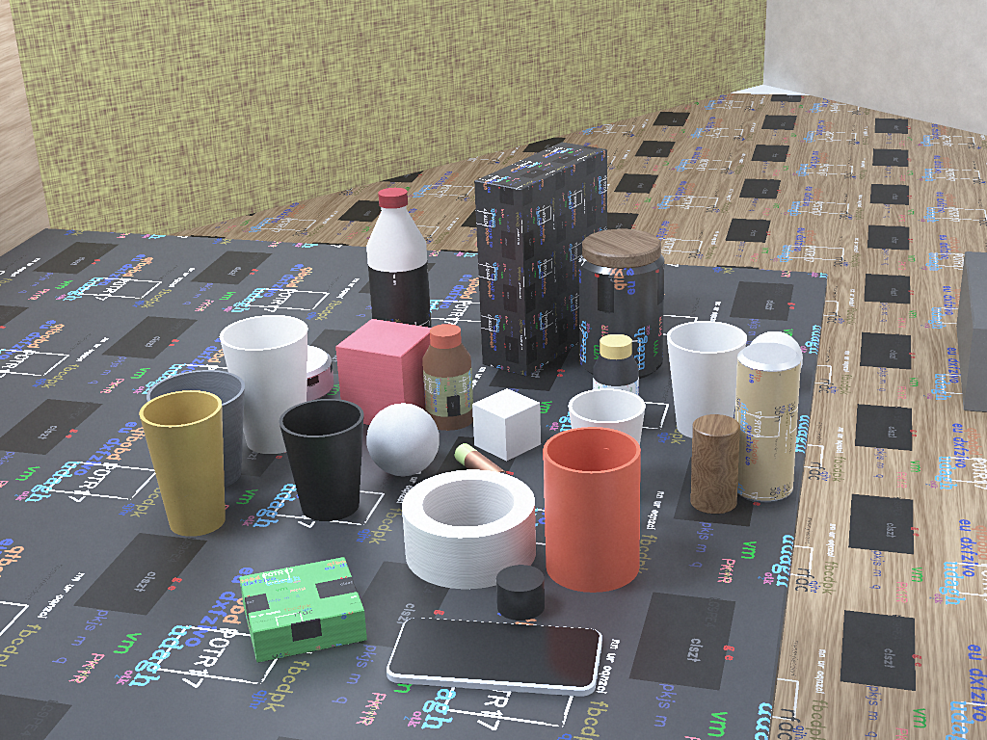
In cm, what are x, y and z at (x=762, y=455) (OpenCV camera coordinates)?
(23.1, 7.3, 119.9)

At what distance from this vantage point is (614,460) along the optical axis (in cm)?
113.5

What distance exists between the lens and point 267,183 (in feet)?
14.577

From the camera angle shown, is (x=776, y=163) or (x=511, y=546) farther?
(x=776, y=163)

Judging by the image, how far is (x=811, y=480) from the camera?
2.794 meters

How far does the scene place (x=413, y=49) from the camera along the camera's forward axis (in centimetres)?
461.6

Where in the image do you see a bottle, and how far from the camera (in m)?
[448,379], 1.346 m

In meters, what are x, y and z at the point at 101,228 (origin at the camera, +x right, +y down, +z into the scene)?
(-1.163, -0.419, 4.151)

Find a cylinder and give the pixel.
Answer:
(714, 463)

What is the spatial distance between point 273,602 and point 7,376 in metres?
0.610

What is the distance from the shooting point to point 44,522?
123.9cm

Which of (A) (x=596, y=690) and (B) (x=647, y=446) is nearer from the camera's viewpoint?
(A) (x=596, y=690)

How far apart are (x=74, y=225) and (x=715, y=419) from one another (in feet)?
10.683

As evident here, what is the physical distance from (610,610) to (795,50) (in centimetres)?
477.8

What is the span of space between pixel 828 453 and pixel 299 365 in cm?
181.5

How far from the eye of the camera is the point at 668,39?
208.54 inches

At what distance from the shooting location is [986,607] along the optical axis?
2.383m

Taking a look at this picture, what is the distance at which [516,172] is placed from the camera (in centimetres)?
143.5

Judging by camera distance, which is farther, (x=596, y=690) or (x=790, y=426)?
(x=790, y=426)
